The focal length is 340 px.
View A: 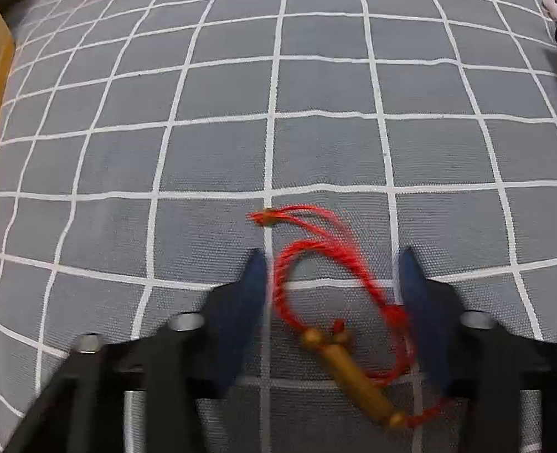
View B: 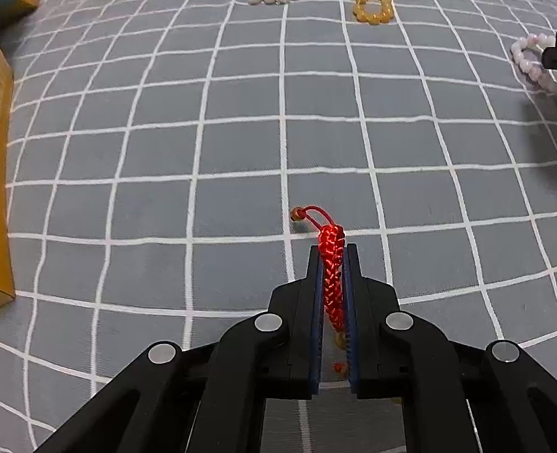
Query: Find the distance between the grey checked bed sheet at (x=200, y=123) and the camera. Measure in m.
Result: About 0.197 metres
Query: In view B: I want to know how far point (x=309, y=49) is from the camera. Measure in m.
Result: About 0.222 metres
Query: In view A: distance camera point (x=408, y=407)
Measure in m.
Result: About 0.097 metres
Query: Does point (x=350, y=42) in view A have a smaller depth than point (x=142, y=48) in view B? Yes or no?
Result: Yes
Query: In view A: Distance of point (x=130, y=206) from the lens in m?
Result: About 0.138 metres
